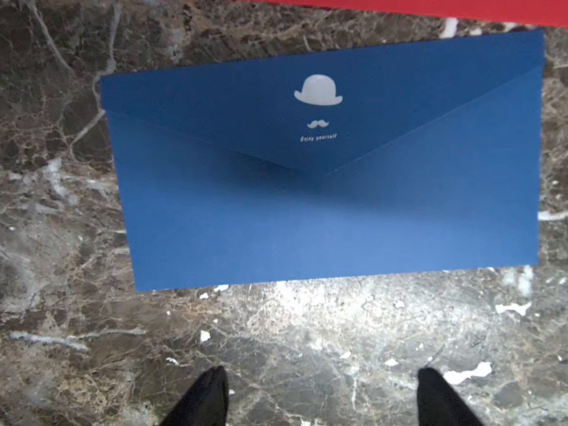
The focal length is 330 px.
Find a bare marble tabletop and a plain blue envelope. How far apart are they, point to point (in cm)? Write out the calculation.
Bare marble tabletop: at (7, 228), depth ≈ 18.4 cm
Plain blue envelope: at (329, 208), depth ≈ 17.3 cm
Offset in the image plane ≈ 18.2 cm
Depth offset = 18.4 - 17.3 = 1.1 cm
Straight-line distance = √(offset in the image plane² + depth offset²) = √(18.2² + 1.1²) = 18.2 cm
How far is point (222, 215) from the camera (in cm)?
17.6
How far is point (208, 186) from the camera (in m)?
0.174
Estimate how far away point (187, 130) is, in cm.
17.0
